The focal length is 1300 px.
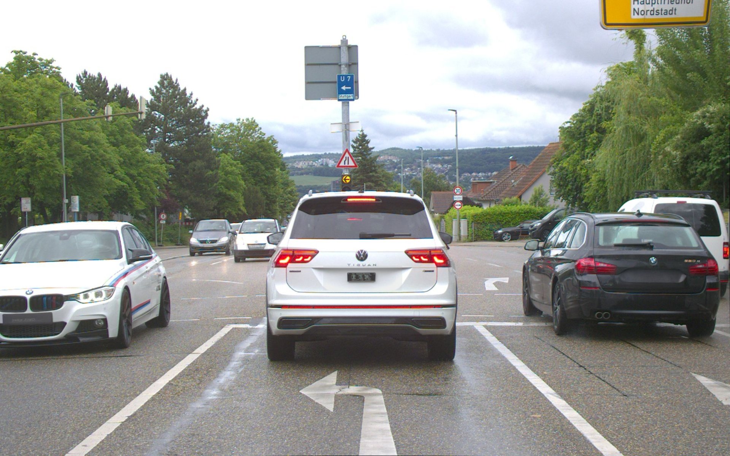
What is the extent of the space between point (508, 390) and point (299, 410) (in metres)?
2.11

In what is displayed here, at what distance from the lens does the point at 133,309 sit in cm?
1447

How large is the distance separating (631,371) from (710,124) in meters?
22.0

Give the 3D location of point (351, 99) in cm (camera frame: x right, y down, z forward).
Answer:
(-40, -455, 4813)

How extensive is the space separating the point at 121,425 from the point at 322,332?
305cm

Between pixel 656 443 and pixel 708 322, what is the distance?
6.11 meters

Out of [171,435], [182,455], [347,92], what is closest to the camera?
[182,455]

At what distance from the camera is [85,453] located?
313 inches

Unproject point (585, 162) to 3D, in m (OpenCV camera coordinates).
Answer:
(10.25, -2.77, 59.93)

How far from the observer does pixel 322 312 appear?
1164 cm

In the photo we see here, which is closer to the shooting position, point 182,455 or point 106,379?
point 182,455

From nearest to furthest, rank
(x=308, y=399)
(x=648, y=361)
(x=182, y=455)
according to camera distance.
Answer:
(x=182, y=455) → (x=308, y=399) → (x=648, y=361)

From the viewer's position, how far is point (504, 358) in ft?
42.1

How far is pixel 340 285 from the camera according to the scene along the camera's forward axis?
38.5ft

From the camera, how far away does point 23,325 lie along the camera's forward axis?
1430 cm

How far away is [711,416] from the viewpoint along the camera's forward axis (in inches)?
373

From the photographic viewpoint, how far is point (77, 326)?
46.8ft

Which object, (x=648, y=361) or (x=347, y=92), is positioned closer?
(x=648, y=361)

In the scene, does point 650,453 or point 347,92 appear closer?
point 650,453

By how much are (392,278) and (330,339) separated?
777 mm

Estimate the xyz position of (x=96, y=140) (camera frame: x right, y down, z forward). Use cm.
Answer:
(-1600, -500, 7842)

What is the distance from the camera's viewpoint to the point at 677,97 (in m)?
43.6

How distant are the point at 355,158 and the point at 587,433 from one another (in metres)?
39.7
